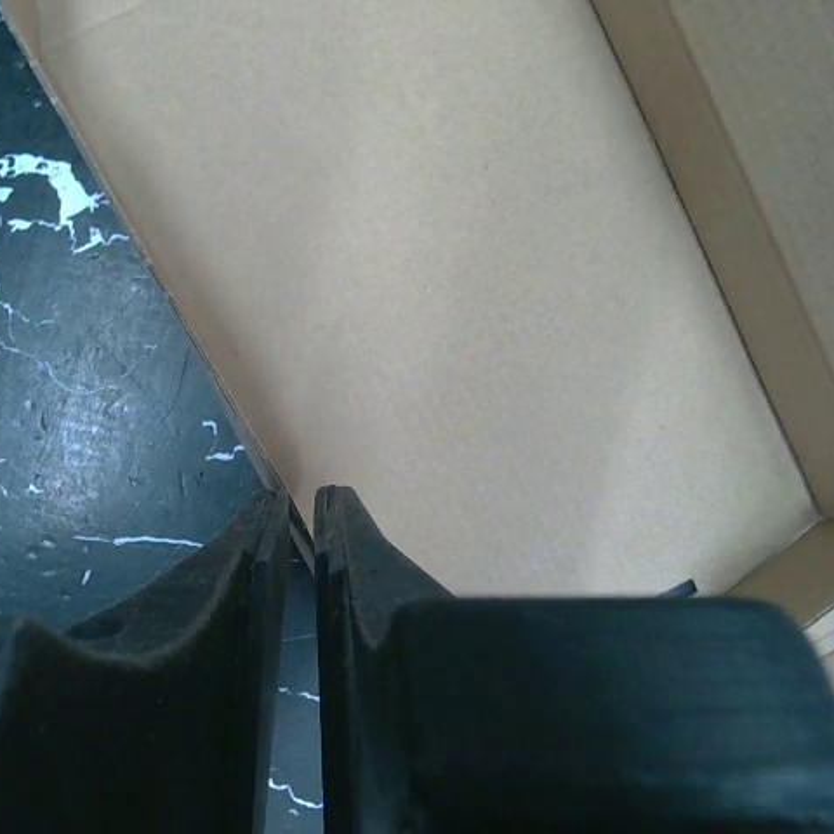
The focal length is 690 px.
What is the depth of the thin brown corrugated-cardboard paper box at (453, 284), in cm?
17.6
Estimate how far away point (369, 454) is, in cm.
17.4
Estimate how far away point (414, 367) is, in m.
0.173
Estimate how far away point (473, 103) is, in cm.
16.9
